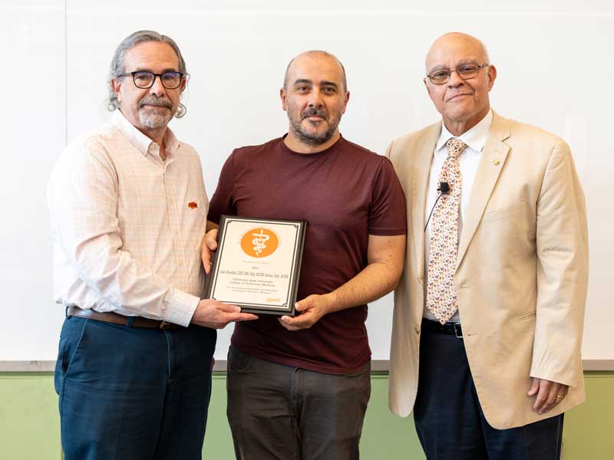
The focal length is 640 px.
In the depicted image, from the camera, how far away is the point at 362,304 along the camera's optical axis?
2.29 metres

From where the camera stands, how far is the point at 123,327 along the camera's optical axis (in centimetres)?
203

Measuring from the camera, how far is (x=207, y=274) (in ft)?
7.00

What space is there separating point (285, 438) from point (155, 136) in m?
1.15

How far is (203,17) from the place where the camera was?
9.57 ft

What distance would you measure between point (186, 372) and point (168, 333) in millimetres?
161

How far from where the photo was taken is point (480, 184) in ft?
6.95

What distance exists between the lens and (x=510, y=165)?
2.12 meters

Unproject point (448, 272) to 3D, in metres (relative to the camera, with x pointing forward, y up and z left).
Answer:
(2.17, -0.14, -0.48)

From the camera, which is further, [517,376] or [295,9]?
[295,9]

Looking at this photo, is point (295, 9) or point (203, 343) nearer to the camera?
point (203, 343)

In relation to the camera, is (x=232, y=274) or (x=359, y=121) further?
(x=359, y=121)

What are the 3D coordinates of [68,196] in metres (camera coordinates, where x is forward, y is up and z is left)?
(1.96, 0.10, 0.73)

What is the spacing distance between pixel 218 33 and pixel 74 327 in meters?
1.54

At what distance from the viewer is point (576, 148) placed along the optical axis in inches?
116

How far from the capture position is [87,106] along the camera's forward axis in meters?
2.93

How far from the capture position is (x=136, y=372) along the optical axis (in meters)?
2.01

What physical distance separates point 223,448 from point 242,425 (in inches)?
33.5

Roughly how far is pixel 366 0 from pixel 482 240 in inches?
54.3

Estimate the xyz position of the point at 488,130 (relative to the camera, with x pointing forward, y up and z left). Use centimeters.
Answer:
(221, 34, -63)

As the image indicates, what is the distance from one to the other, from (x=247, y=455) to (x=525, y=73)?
6.72ft
